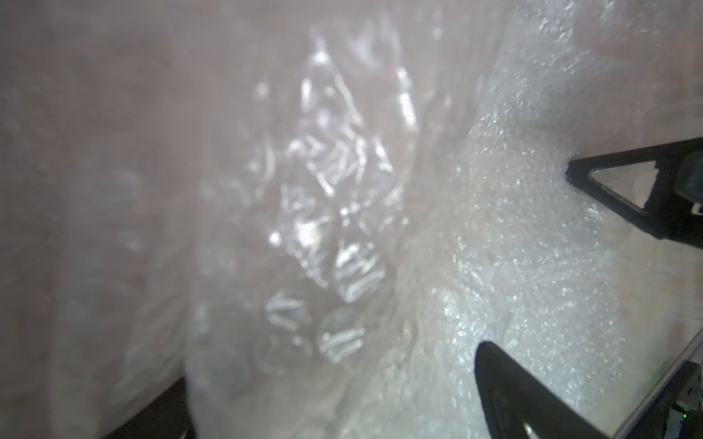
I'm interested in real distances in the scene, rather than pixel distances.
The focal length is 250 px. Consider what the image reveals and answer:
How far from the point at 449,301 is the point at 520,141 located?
0.353 ft

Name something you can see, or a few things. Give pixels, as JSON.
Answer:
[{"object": "bubble wrap", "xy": [345, 262]}]

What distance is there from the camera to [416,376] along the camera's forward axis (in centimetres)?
13.0

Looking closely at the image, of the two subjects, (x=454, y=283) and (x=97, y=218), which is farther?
(x=454, y=283)

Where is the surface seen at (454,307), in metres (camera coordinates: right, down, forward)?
(0.057, 0.048, 0.140)

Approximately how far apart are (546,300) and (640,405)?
22.2 cm

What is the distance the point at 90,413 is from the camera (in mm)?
77

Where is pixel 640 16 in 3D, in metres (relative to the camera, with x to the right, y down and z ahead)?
(0.265, -0.174, 0.227)

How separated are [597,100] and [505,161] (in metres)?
0.12

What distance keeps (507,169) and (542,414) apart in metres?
0.13

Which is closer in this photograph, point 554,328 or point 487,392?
point 487,392

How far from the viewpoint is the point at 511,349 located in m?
0.16

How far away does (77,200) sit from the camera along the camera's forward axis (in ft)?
0.25

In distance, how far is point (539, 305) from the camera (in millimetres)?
174

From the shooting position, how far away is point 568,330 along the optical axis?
7.56 inches

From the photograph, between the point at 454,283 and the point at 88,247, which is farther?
the point at 454,283

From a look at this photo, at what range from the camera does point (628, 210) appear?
181mm

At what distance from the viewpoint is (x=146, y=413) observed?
0.06 metres
